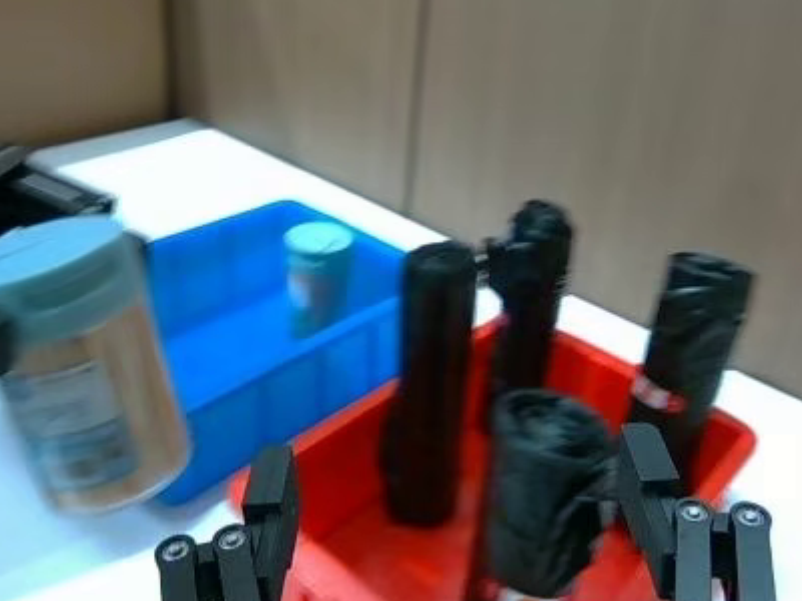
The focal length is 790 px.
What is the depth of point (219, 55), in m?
0.91
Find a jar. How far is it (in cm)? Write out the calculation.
Pixel: (89, 399)
Edges: (28, 226), (145, 496)
Apparent size = √((145 - 28)² + (496 - 226)²) = 294 px
True size ≈ 9.0 cm
Depth = focal length · true size / apparent size = 790 · 9.0 / 294 = 24.2 cm
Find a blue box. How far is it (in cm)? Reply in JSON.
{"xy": [257, 385], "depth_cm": 45.0}
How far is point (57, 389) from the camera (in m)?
0.22
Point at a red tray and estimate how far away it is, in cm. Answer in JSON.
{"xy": [333, 585], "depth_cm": 32.8}
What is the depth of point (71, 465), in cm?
22.7
